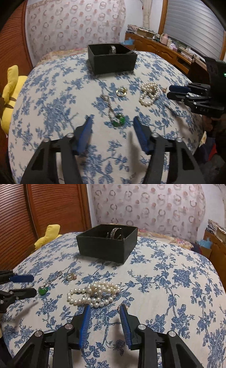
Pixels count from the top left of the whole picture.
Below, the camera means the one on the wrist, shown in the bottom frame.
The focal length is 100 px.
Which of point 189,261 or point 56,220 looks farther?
point 56,220

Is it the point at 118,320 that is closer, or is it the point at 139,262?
the point at 118,320

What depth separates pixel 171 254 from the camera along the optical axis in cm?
26.3

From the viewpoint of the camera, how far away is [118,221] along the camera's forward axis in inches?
78.12

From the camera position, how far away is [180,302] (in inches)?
5.72

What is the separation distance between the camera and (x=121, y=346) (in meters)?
0.10

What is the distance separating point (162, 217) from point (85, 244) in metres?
1.99

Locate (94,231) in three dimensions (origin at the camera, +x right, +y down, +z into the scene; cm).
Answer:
(-5.5, -13.9, 30.0)

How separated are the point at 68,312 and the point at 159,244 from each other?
0.33 metres

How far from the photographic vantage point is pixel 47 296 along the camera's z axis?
16.7cm

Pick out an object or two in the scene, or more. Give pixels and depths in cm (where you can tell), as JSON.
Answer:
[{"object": "pearl necklace", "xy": [95, 293]}, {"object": "metal bangle", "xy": [116, 233]}, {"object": "black box", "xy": [105, 247], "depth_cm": 22.2}, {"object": "worktop", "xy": [164, 286], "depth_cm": 17.5}]

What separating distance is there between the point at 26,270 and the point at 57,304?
0.22 metres

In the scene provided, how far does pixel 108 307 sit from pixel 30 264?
0.32 meters

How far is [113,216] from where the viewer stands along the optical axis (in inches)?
76.80

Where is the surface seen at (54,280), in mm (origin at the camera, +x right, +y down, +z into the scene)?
(-129, 8, 201)

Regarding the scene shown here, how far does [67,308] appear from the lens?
0.484ft

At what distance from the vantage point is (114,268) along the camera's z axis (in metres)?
0.22

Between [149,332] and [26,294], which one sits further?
[26,294]
